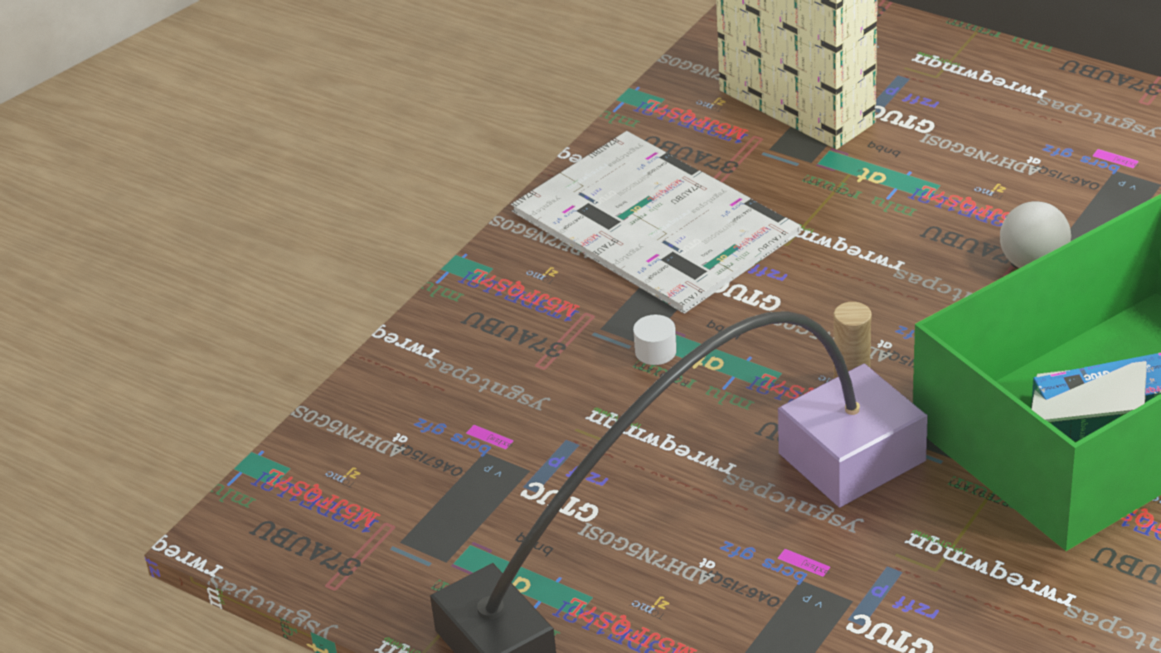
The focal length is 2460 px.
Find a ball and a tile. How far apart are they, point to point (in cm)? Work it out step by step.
Ball: pixel (1032, 232), depth ~ 231.9 cm
Tile: pixel (1096, 396), depth ~ 214.3 cm
Difference in the image plane ~ 15.1 cm
Depth difference = 231.9 - 214.3 = 17.6 cm
Distance = sqrt(difference in the image plane**2 + depth difference**2) = sqrt(15.1**2 + 17.6**2) = 23.2 cm
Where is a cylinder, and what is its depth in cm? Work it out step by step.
Location: (853, 334)
Edge pixels: (852, 302), (852, 369)
Apparent size = 369 - 302 = 67 px
Real size ~ 6.2 cm
Depth = focal length * real size / apparent size = 2460 * 6.2 / 67 = 227.6 cm
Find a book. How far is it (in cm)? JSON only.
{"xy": [656, 220], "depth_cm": 244.7}
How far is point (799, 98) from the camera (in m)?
2.54
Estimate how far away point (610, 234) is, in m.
2.44
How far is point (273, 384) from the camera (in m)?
3.68
